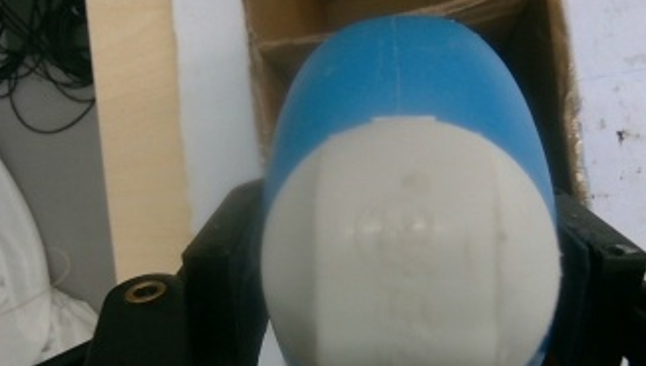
The blue-and-white bottle at (410, 255) is how far from the camera? Roughly is fine. -> 52 millimetres.
Can you measure the blue-and-white bottle at (410, 255) to the surface at (138, 120)? Roughly is fine. -> 363 millimetres or so.
Estimate the distance from the camera to the surface at (138, 120). Roughly is fine. -> Close to 370 millimetres.
Who's closer to the camera, the surface at (100, 90) or the surface at (249, 176)? -> The surface at (249, 176) sits closer.
Is the surface at (175, 166) in front of the surface at (80, 138), as seen from the camera? True or false? -> true
